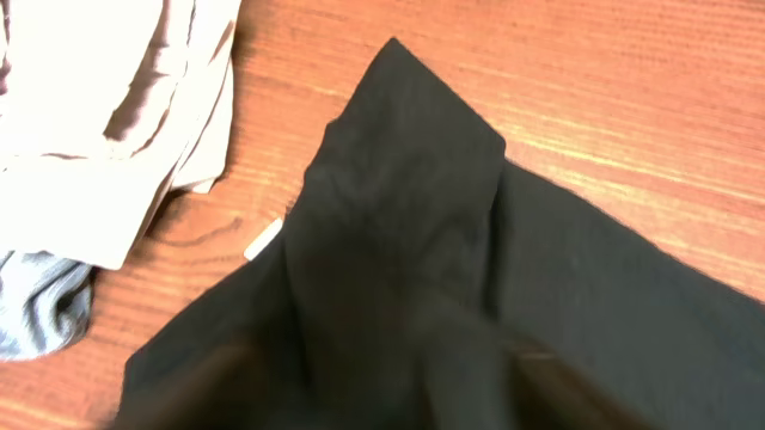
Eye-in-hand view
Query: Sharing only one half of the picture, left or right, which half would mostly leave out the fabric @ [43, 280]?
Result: Right.
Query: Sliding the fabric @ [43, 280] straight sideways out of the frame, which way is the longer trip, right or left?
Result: Right.
